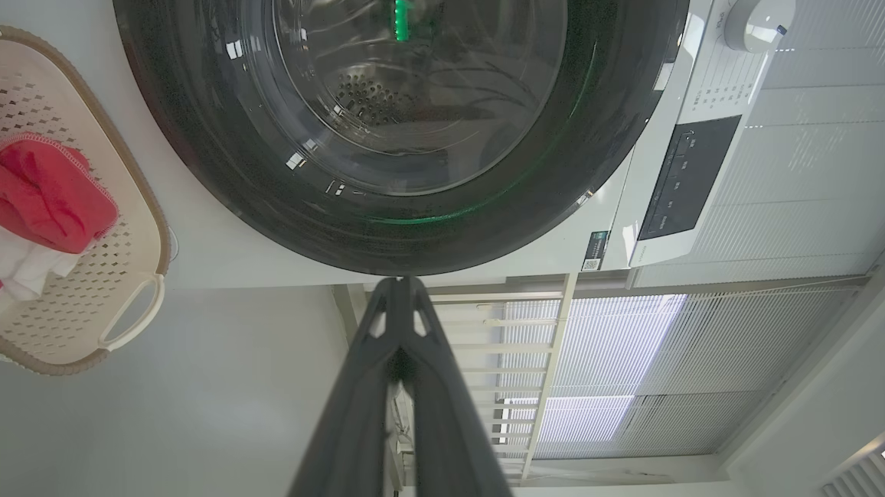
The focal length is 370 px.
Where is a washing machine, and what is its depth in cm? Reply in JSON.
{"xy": [455, 121], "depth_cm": 39.1}
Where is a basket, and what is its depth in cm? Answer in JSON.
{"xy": [29, 95], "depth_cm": 35.2}
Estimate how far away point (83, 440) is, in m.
0.454
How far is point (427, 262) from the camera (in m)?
0.423
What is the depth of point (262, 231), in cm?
40.7
